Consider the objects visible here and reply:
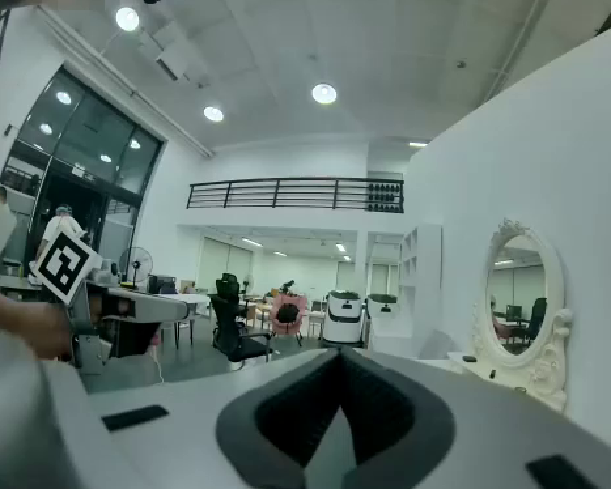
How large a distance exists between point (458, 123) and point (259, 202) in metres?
4.279

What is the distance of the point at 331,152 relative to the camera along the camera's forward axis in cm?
486.6

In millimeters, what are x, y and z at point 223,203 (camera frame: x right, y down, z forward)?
(-2194, -1088, 5138)

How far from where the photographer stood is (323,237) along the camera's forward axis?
15.730 ft

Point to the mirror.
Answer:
(522,301)

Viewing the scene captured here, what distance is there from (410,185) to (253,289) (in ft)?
17.756

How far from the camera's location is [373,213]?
4069 millimetres

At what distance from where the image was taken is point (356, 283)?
3.816 metres

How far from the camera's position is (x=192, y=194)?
18.066 feet

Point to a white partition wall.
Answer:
(577, 208)

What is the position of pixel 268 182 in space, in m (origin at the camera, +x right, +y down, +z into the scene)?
(-0.936, -1.550, 4.887)

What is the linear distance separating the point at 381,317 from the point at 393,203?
99.60 inches

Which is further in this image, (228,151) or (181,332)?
(228,151)

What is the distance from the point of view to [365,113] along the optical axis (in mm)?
4289

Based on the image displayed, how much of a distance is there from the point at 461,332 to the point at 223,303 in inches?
80.32

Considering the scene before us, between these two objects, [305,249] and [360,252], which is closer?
[360,252]

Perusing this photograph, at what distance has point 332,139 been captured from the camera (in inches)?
194.32

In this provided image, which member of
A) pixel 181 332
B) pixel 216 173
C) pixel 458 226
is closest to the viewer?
pixel 458 226

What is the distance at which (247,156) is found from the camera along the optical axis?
5.437 meters
